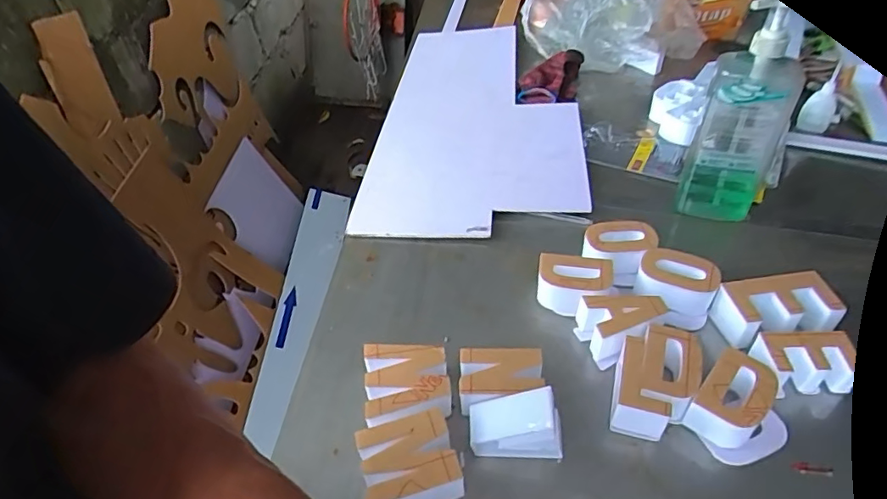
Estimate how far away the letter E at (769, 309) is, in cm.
59.4
